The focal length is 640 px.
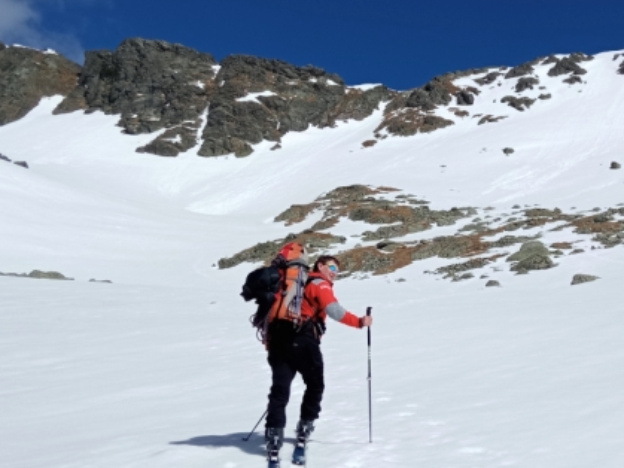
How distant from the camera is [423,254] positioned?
3226 centimetres

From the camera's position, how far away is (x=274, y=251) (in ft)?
127

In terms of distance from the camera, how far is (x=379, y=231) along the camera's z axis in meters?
43.4

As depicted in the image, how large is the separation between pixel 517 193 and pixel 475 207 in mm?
7893

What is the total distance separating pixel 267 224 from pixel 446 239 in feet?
79.0

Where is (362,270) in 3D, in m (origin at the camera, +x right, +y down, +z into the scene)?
(2.55, 1.84, 32.26)

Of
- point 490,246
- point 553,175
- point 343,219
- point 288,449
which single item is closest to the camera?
point 288,449

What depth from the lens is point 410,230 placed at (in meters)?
42.3

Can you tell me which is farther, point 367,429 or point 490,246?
point 490,246

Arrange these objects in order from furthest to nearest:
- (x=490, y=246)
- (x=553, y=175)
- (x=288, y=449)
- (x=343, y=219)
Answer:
(x=553, y=175) > (x=343, y=219) > (x=490, y=246) > (x=288, y=449)

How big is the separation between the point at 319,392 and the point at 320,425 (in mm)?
1273

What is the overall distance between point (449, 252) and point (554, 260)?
23.6 feet

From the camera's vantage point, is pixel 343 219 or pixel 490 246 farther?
pixel 343 219

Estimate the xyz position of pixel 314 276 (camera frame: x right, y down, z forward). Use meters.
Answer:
(0.03, 0.40, 6.00)

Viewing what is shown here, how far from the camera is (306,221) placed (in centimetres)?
5381

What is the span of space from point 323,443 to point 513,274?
713 inches

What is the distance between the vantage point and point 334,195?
204 ft

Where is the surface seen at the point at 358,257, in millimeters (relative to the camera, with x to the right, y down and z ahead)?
(2501, 1249, 34661)

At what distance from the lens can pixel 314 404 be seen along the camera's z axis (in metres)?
6.06

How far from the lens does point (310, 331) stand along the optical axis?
5.97 metres

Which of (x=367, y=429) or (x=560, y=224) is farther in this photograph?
(x=560, y=224)

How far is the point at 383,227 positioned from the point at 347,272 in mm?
12440

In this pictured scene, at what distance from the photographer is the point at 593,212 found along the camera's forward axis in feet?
136
